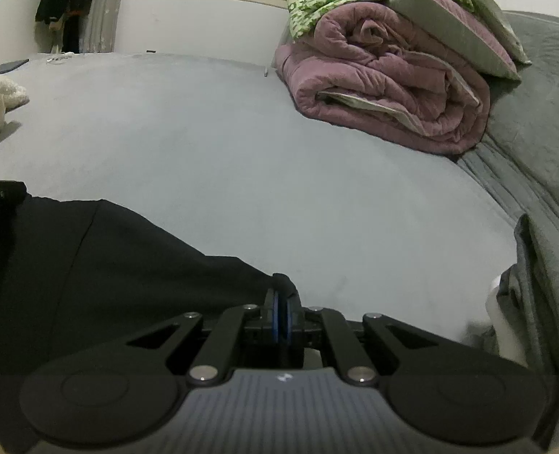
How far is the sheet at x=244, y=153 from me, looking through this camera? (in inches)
12.0 in
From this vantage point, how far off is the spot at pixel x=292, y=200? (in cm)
25.3 cm
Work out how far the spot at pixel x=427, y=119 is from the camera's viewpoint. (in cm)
51.4 cm
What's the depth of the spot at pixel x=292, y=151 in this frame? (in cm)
34.1 cm
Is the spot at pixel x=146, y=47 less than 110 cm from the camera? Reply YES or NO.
NO
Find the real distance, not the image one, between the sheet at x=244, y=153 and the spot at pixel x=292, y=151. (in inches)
2.7 in
